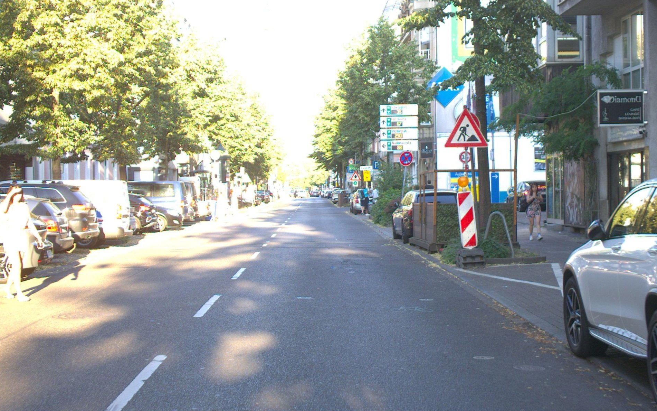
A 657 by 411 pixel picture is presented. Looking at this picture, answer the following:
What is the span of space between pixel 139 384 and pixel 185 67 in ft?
116

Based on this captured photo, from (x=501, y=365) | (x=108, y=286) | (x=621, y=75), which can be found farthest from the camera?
(x=621, y=75)

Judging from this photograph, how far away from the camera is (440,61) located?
57264 mm

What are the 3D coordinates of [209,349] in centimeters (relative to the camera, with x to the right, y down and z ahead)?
(-110, 133, 1094)

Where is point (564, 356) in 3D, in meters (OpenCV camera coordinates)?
(2.20, 1.40, 11.07)

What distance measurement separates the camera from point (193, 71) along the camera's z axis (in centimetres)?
4358

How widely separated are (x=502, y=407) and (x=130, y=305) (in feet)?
27.2

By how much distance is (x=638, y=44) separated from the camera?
2848 centimetres

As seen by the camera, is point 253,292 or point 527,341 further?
point 253,292

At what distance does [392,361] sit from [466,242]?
45.2 feet

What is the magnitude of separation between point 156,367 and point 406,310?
5.46 meters

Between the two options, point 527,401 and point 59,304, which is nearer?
point 527,401

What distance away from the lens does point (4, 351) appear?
11.4 metres

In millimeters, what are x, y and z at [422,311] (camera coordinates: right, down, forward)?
(1167, 1304, 14625)

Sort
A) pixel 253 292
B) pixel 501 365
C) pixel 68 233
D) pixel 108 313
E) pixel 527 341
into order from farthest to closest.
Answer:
pixel 68 233
pixel 253 292
pixel 108 313
pixel 527 341
pixel 501 365

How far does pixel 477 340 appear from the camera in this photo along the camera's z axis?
12003mm

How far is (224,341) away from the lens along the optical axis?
1162 cm

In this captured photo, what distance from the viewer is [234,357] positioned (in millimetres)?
10541

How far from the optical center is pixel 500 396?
879 cm

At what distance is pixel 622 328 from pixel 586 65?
22.7 metres

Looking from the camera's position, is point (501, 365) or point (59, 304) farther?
point (59, 304)

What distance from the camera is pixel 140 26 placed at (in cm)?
3461

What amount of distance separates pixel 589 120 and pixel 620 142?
2.01m
